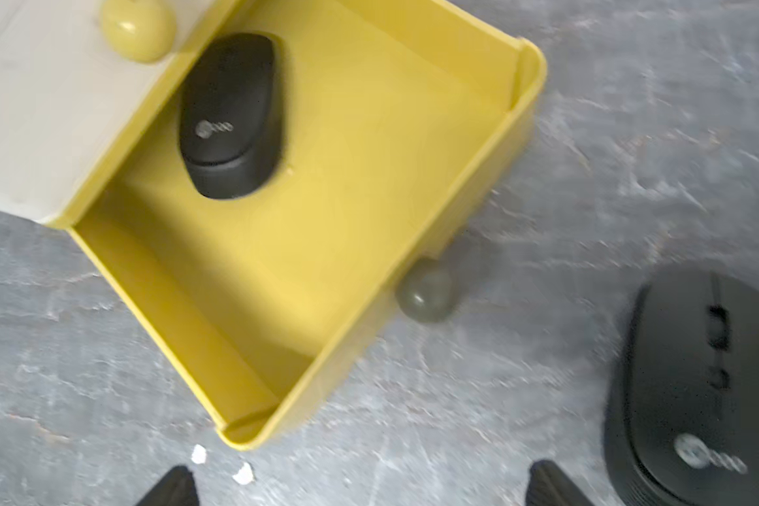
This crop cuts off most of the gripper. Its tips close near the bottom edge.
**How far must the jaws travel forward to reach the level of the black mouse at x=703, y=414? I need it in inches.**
~2 in.

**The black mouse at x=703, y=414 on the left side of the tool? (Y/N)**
N.

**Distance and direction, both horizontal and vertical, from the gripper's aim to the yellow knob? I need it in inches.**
Left 3 in, up 3 in.

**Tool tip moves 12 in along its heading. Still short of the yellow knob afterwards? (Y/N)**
N.

